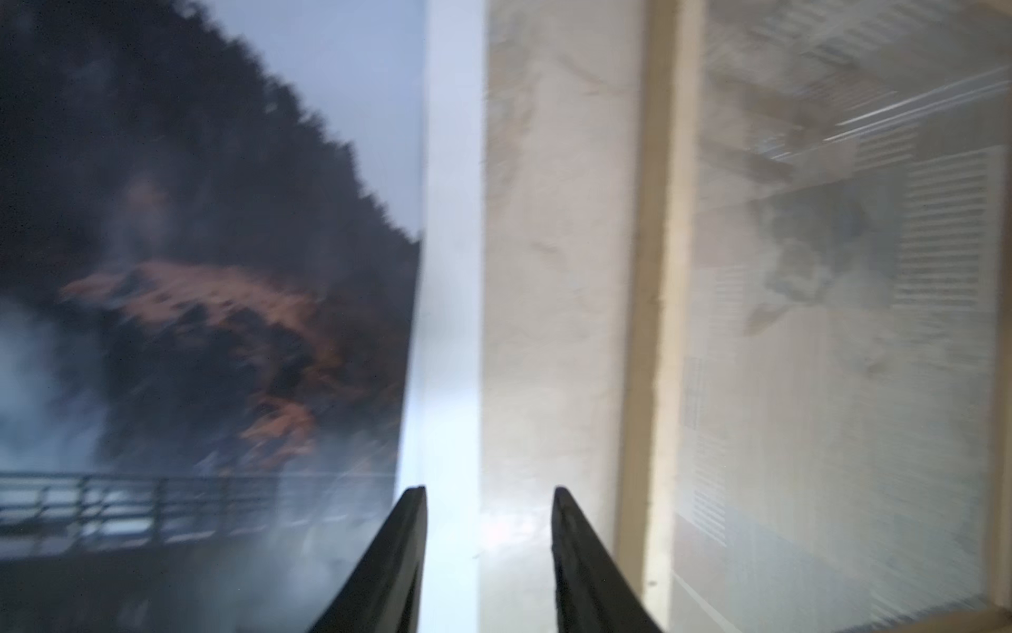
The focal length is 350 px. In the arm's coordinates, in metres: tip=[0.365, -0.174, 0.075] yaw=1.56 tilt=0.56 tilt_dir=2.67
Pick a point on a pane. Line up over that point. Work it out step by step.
Pane: at (834, 438)
Spot straight below the gripper: (447, 440)
Offset right in the image ~ 0.239 m
Offset up in the image ~ -0.021 m
Image right, in the arm's axes = (cos(yaw), sin(yaw)) = (cos(1.56), sin(1.56)) = (0.011, 1.000)
Image up, in the arm's axes = (-sin(yaw), cos(yaw)) = (-1.000, 0.011)
Move = offset right * image right + offset up * image up = 0.239 * (0.011, 1.000) + (-0.021) * (-1.000, 0.011) = (0.024, 0.239) m
New position = tip + move = (0.365, -0.174) + (0.024, 0.239) = (0.389, 0.065) m
Length of the move = sqrt(0.024**2 + 0.239**2) = 0.240 m
Lined up before moving (within 0.02 m)? 0.240 >= 0.02, so no
